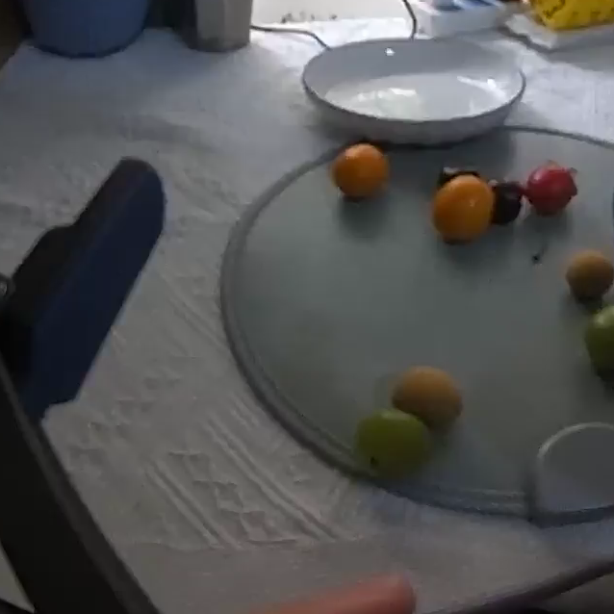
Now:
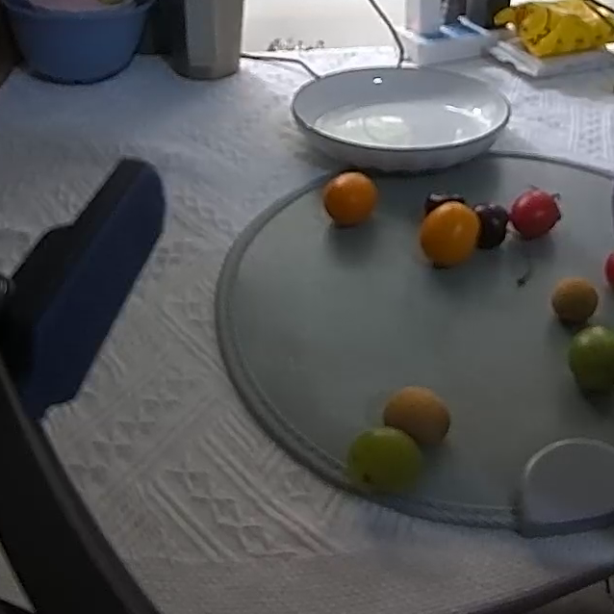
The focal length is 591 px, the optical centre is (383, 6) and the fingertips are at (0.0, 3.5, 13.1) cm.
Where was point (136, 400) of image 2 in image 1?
[137, 378]
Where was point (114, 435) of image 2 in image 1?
[113, 415]
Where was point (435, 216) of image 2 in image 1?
[448, 189]
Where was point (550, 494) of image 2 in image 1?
[563, 480]
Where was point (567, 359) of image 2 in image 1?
[583, 338]
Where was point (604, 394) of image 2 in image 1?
out of view
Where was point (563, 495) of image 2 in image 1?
[577, 481]
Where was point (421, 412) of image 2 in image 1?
[431, 393]
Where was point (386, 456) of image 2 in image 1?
[394, 440]
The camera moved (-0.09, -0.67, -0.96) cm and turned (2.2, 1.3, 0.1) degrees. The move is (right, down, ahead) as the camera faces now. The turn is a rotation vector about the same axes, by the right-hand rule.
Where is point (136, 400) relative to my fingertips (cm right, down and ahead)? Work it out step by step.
Same point in image 1: (137, 378)
Lens distortion: too large to triangulate
Depth by eye ≈ 20.8 cm
Right of the camera ≈ -11.3 cm
Down from the camera ≈ 18.0 cm
Offset = (right, down, depth) - fingertips = (-11.3, 18.0, 20.8) - (0.0, 3.5, 13.1) = (-11.3, 14.5, 7.7) cm
Between the fingers? no
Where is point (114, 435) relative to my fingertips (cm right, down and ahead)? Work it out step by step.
Same point in image 1: (113, 415)
Lens distortion: too large to triangulate
Depth by eye ≈ 18.5 cm
Right of the camera ≈ -11.7 cm
Down from the camera ≈ 18.6 cm
Offset = (right, down, depth) - fingertips = (-11.7, 18.6, 18.5) - (0.0, 3.5, 13.1) = (-11.7, 15.1, 5.4) cm
Between the fingers? no
